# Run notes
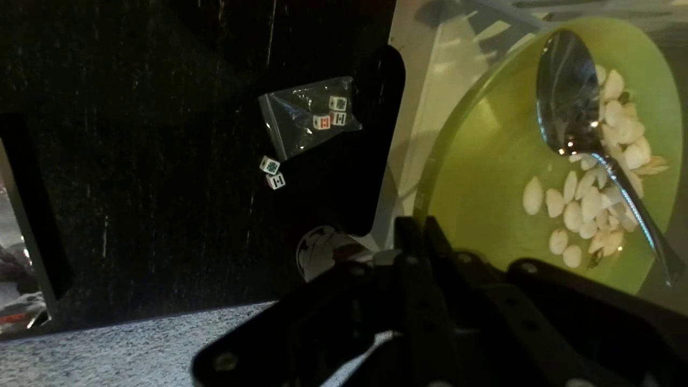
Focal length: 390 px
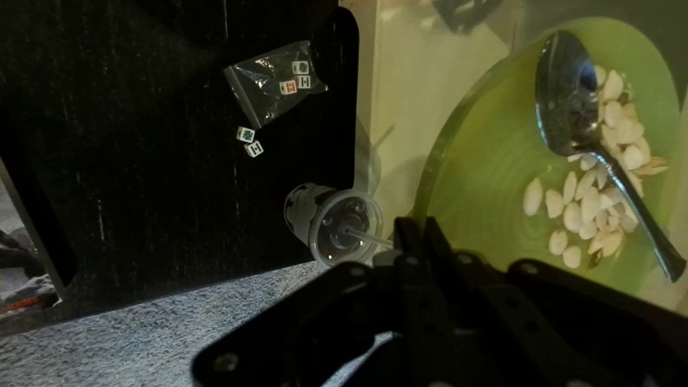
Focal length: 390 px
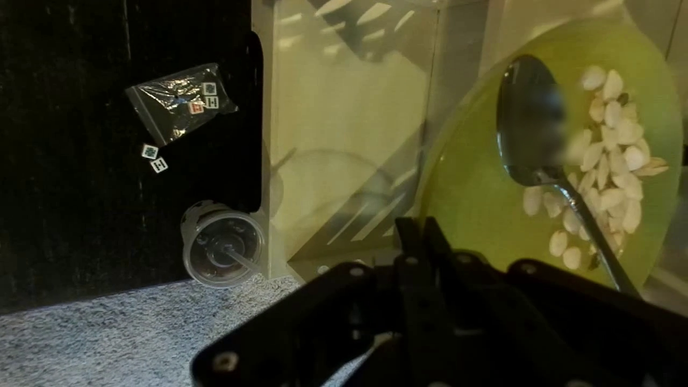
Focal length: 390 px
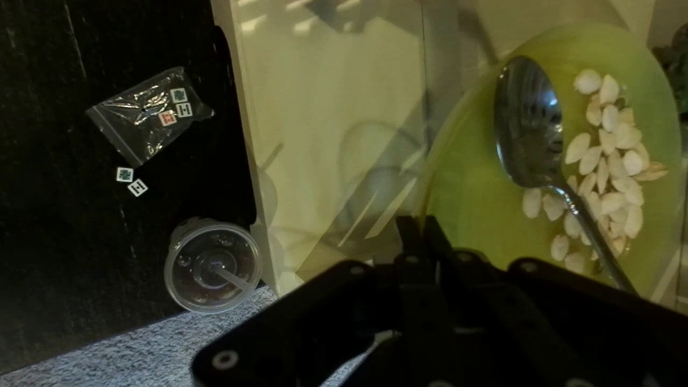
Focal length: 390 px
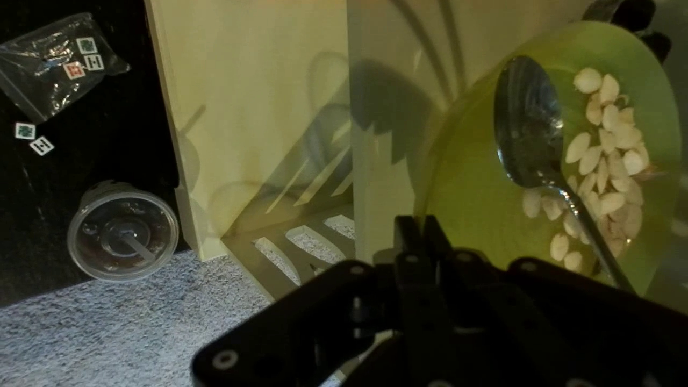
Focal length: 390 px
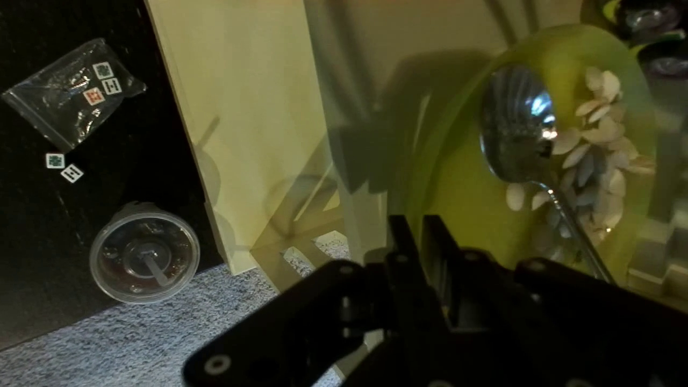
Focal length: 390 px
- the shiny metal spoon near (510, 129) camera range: 19.7cm.
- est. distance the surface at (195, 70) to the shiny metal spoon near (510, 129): 33.8cm.
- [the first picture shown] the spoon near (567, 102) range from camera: 19.0cm.
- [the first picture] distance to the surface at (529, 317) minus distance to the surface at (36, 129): -25.8cm.
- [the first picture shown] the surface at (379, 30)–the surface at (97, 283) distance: 43.3cm.
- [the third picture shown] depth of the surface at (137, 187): 52.1cm.
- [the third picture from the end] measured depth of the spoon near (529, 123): 18.5cm.
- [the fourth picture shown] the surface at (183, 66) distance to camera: 48.3cm.
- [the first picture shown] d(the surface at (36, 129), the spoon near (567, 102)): 41.3cm.
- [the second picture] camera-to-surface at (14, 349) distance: 78.2cm.
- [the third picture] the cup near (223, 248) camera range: 44.0cm.
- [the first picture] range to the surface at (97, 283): 42.1cm.
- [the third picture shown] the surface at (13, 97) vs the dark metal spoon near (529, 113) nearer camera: The dark metal spoon near (529, 113).
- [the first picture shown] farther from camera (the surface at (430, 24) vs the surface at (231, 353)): The surface at (430, 24).
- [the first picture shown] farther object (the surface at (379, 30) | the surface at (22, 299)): The surface at (379, 30).
